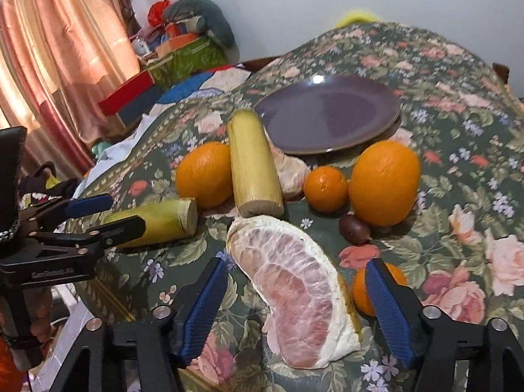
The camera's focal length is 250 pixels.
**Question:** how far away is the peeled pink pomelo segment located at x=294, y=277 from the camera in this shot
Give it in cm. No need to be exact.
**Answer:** 15

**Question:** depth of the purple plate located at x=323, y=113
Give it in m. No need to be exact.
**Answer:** 0.31

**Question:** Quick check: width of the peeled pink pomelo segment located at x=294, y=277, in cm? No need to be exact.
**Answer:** 5

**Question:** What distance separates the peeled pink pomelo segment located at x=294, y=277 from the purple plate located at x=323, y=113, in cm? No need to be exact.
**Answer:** 23

